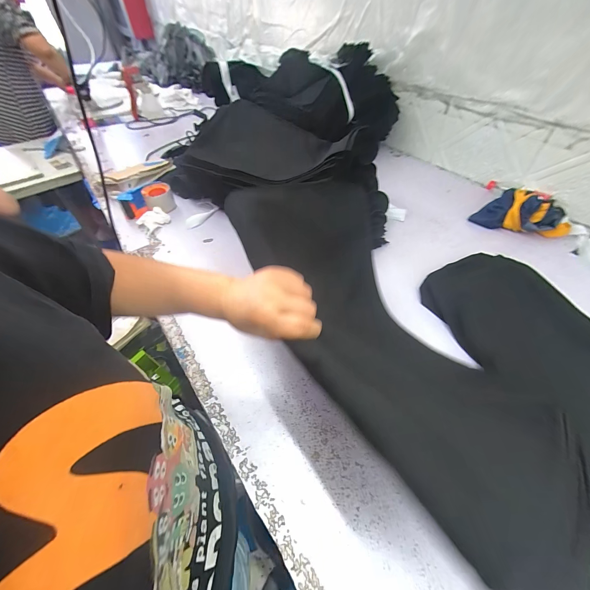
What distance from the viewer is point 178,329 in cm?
58.4

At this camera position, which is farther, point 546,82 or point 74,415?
point 546,82

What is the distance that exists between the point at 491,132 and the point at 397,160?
34.5 cm

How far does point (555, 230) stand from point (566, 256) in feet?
0.313

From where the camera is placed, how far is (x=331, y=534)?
0.368m

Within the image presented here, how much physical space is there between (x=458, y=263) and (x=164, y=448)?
74.0 centimetres

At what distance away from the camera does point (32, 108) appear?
4.588 ft

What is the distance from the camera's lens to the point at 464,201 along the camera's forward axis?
3.182ft

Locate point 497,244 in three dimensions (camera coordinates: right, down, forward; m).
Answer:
(0.633, -0.158, 0.826)

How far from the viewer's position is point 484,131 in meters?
1.012

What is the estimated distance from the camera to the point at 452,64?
1.022 m

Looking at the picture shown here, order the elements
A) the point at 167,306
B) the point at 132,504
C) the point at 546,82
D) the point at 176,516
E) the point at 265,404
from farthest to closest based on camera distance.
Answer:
the point at 546,82
the point at 265,404
the point at 167,306
the point at 176,516
the point at 132,504

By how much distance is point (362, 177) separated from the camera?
69.6cm

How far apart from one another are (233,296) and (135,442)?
18.0cm

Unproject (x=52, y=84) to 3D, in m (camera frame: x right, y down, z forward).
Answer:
(-1.459, -1.266, 1.590)

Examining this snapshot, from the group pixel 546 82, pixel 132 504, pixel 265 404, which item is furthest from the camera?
pixel 546 82

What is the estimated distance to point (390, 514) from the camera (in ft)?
1.253

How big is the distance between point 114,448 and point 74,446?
2.0 cm

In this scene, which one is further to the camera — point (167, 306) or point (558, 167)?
point (558, 167)

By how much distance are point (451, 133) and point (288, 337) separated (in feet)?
4.172

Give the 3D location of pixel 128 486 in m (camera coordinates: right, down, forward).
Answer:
(-0.098, 0.113, 0.156)

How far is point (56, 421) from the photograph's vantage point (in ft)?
0.490

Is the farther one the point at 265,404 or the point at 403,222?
the point at 403,222
